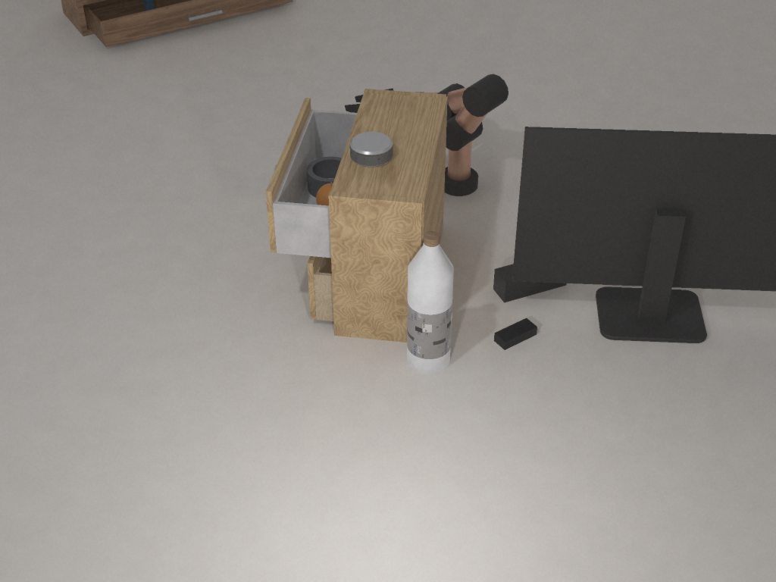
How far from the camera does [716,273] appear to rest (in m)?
2.337

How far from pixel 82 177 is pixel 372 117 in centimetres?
87.0

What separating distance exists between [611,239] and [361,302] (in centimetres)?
52.4

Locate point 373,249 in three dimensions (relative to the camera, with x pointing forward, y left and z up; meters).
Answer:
(2.221, 0.029, 0.081)

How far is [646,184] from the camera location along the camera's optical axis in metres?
2.214

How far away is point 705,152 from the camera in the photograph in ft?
7.090

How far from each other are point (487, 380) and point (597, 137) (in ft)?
1.713

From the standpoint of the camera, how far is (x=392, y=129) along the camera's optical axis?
235.0 centimetres

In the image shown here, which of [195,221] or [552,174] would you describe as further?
[195,221]

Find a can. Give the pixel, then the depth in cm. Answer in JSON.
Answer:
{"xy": [371, 149], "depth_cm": 222.1}

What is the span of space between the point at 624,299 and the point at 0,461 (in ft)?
4.290

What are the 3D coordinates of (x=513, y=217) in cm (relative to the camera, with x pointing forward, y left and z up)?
(271.1, -29.9, 17.6)

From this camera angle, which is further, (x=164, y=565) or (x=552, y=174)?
(x=552, y=174)

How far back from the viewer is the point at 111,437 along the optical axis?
2.146 m

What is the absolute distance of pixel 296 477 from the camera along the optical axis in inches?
81.41

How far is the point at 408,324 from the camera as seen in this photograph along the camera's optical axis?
223.8 centimetres

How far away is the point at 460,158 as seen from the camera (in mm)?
2733

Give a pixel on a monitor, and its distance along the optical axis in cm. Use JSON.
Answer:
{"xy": [647, 221], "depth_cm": 226.8}

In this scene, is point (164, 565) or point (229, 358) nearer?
point (164, 565)
